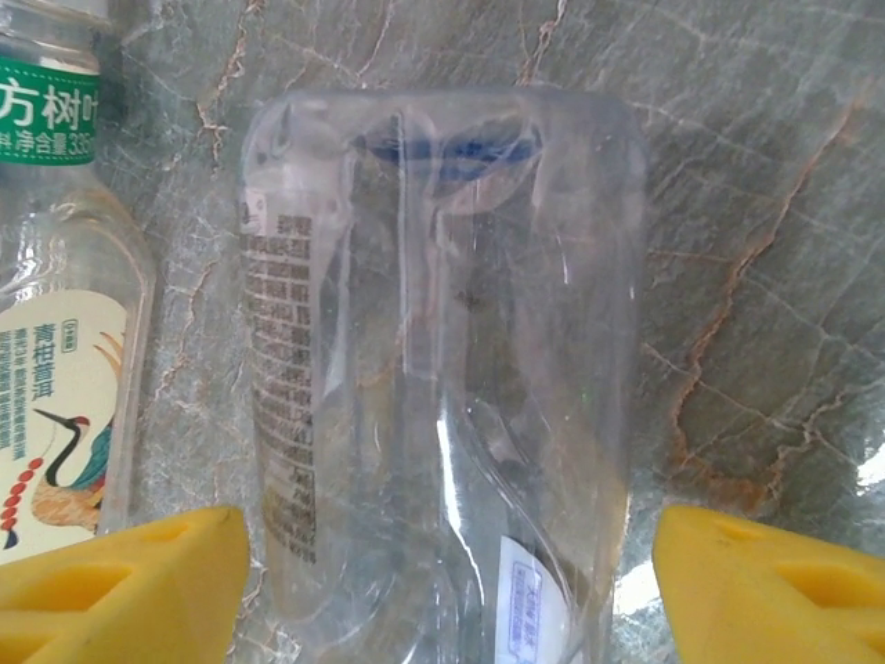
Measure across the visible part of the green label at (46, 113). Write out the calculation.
True size ≈ 2.0 cm
Endpoints: (42, 163), (50, 68)
Apparent size = √((50 - 42)² + (163 - 68)²) = 95 px
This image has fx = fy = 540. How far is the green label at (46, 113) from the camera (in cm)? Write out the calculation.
Depth = focal length · true size / apparent size = 540 · 2.0 / 95 = 11.4 cm
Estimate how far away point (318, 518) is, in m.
0.14
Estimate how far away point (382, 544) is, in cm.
13.2
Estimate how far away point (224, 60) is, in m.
0.12
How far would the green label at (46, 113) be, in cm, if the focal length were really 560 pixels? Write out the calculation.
Depth = focal length · true size / apparent size = 560 · 2.0 / 95 = 11.8 cm
